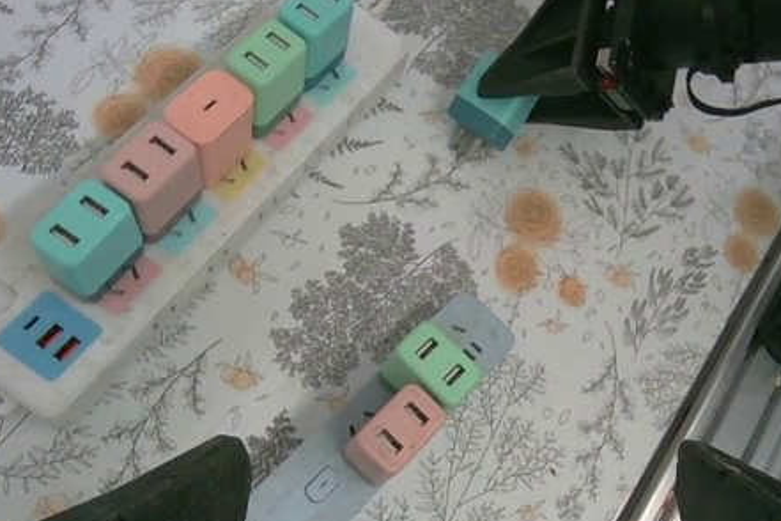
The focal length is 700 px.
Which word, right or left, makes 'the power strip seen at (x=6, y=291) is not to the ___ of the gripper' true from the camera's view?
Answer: right
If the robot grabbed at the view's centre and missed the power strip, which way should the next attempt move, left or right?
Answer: left
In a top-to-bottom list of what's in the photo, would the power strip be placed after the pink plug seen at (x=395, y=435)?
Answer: no
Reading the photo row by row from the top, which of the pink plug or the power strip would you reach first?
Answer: the power strip
